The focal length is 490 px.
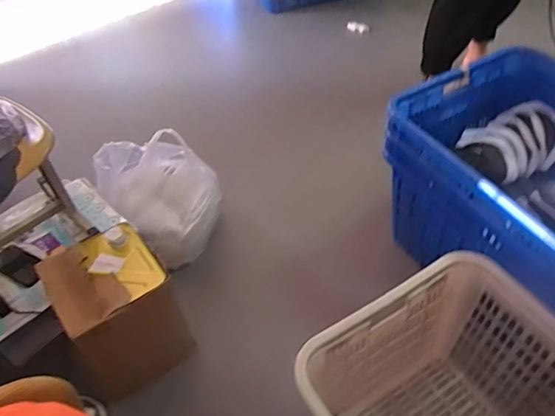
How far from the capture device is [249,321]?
78.83 inches

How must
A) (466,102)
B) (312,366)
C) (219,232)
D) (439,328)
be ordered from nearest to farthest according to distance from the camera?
(312,366)
(439,328)
(466,102)
(219,232)

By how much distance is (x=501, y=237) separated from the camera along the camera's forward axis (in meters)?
1.125

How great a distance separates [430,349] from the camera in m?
1.309

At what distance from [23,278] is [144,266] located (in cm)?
54.6

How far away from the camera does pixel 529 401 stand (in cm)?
114.8

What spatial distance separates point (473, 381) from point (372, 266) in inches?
29.87

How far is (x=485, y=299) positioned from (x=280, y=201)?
3.368 feet

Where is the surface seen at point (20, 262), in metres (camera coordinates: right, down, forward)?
(-0.803, 0.172, 1.539)

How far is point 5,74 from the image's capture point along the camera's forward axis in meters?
2.503

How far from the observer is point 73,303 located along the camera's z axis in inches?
47.29

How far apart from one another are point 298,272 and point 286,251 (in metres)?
0.107

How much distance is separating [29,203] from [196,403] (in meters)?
0.976

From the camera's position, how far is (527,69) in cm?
142.7

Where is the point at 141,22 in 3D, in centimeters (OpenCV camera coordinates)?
(-74.3, -101.2, 268.9)

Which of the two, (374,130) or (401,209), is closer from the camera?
(401,209)

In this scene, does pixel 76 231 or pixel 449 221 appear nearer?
pixel 449 221

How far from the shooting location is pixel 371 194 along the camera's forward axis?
1.923 meters

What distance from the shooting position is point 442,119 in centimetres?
144.8

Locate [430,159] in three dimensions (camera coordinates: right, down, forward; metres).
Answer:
(0.379, -0.120, 1.221)

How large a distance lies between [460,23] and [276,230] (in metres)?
1.039

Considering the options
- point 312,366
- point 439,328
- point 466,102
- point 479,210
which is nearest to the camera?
point 312,366

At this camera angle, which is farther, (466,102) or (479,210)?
(466,102)
